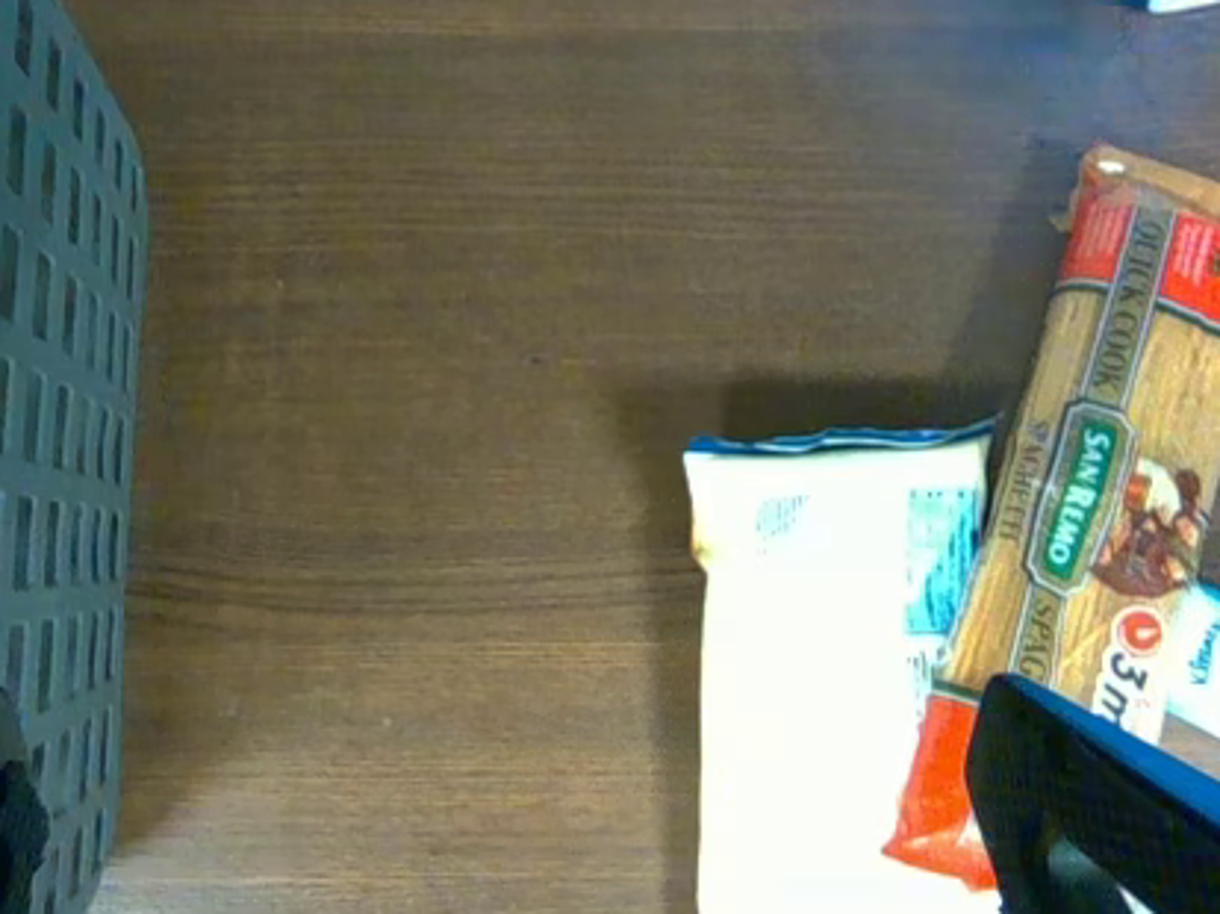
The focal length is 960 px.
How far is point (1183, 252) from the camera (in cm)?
39.9
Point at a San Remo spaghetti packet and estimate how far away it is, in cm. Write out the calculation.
Position in the image: (1106, 487)
Edge pixels: (991, 501), (1195, 560)
Size in pixels = √((1195 − 991)² + (560 − 501)²) = 212 px
Actual size ≈ 7.9 cm
Distance = focal length × actual size / size in pixels = 960 × 7.9 / 212 = 35.8 cm
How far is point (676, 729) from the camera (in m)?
0.403
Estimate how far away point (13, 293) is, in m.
0.262
